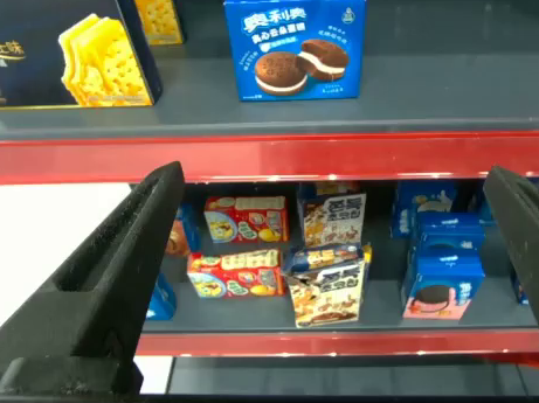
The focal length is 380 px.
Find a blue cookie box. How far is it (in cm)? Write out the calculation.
Pixel: (294, 41)
Edge pixels: (230, 42), (363, 42)
Apparent size = 363 − 230 = 133 px
Actual size ≈ 10.1 cm
Depth = focal length × actual size / apparent size = 380 × 10.1 / 133 = 28.9 cm
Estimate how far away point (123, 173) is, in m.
0.32
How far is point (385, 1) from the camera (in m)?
0.46
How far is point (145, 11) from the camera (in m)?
0.38
